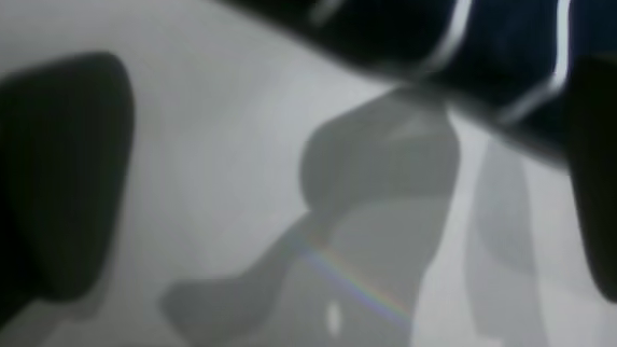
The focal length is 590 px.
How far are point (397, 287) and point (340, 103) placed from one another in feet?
0.14

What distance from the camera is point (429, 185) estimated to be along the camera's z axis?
0.443 feet

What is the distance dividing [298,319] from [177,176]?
0.128ft

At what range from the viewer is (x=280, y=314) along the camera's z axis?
0.13 metres

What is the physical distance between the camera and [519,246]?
142 millimetres

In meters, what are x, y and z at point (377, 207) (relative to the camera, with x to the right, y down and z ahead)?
(0.016, 0.007, 0.132)

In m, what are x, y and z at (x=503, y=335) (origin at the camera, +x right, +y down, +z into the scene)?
(0.047, 0.039, 0.140)

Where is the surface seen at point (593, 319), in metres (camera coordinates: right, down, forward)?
(0.073, 0.037, 0.147)

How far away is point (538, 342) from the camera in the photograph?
0.14 metres

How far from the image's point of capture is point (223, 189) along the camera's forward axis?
0.12 m

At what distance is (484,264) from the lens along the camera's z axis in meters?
0.14

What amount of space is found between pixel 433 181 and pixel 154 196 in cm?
6.1

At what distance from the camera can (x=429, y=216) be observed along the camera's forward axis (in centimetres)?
13.5

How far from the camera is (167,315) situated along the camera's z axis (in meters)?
0.12

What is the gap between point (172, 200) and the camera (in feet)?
0.39

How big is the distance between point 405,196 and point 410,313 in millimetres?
26

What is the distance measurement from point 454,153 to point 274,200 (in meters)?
0.04

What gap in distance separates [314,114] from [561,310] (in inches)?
3.14
